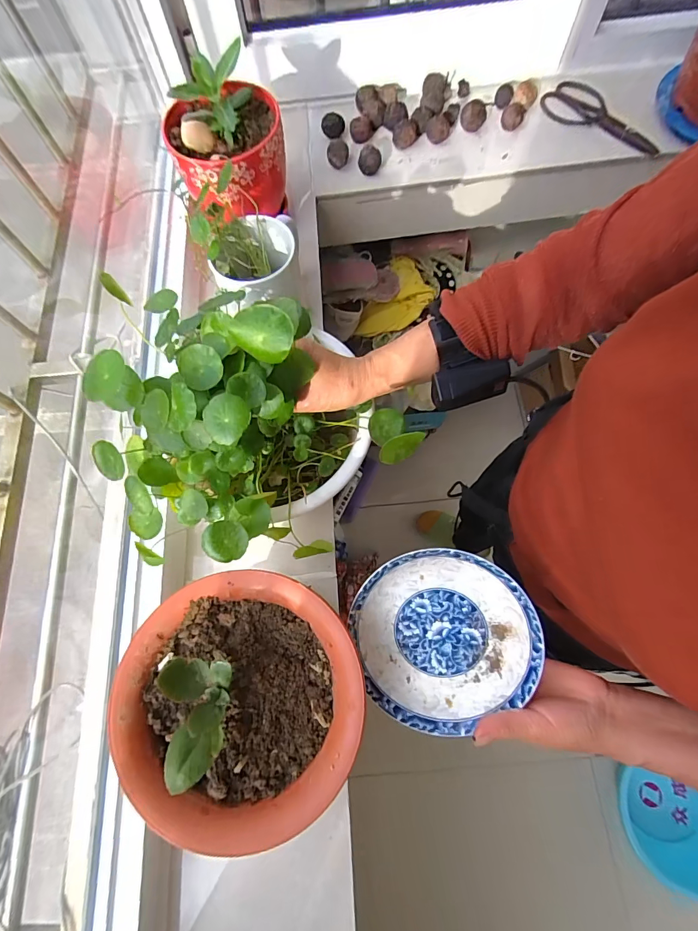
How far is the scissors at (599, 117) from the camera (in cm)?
62.1
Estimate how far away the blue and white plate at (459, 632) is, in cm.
33.6
